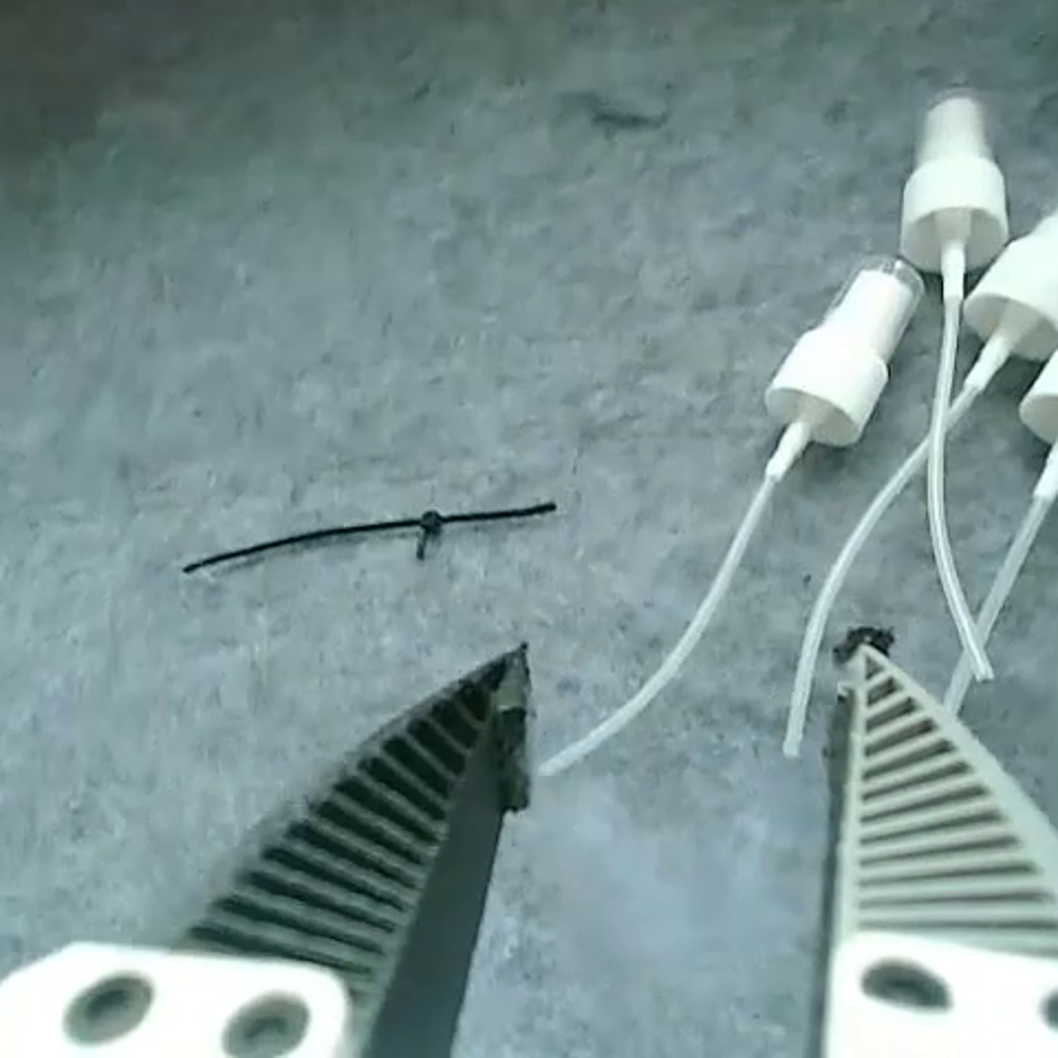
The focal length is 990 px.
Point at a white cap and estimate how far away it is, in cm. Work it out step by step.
Pixel: (955, 186)
Edges: (909, 180), (1003, 180)
Apparent size = 1003 − 909 = 94 px
Real size ≈ 2.0 cm
Depth = focal length × real size ÷ apparent size = 990 × 2.0 ÷ 94 = 21.1 cm
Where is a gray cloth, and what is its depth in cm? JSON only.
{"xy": [214, 274], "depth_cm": 33.1}
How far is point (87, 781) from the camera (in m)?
0.272
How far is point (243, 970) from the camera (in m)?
0.078
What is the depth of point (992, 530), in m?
0.213
